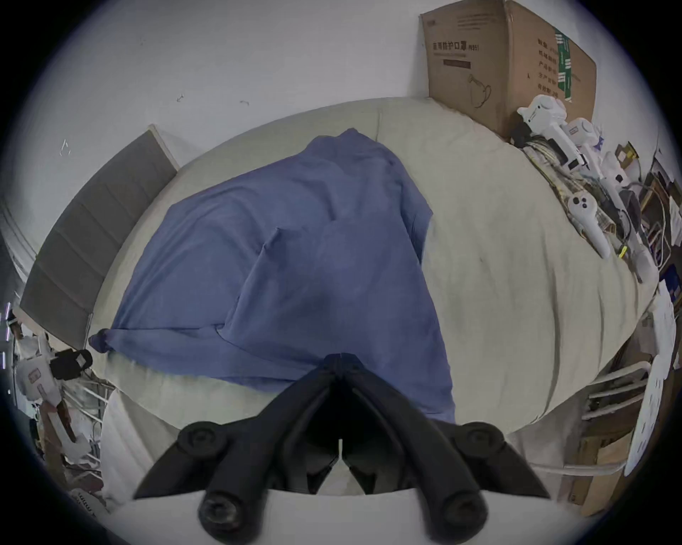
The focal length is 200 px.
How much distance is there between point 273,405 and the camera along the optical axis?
6.4cm

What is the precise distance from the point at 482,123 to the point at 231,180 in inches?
31.02

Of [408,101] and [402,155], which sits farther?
[408,101]

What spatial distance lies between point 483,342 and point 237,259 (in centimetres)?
30.2

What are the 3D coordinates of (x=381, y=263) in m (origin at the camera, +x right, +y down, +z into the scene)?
(0.042, -0.010, 0.204)

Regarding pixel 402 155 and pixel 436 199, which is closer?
pixel 436 199

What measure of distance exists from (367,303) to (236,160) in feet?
2.073

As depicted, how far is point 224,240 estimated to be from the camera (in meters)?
0.283

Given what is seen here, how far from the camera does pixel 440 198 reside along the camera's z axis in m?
0.252

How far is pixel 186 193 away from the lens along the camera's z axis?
1.641ft

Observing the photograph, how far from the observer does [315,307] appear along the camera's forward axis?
0.184 m

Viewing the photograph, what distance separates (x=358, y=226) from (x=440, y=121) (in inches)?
20.63

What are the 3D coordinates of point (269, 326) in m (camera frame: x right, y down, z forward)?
(-0.067, 0.050, 0.178)

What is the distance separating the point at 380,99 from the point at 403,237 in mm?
910

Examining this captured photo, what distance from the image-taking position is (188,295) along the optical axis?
24.2cm

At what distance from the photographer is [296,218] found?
27.2 cm

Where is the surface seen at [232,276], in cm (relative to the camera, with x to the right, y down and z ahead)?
(-13.8, 0.5, 23.5)

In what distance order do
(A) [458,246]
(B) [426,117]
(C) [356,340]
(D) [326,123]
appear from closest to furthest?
(C) [356,340]
(A) [458,246]
(B) [426,117]
(D) [326,123]

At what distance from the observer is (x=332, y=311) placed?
0.181m

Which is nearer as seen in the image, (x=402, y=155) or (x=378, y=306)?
(x=378, y=306)

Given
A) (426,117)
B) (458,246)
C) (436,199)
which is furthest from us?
(426,117)

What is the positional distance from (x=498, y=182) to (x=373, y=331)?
0.335 meters

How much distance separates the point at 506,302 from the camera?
15.9 centimetres
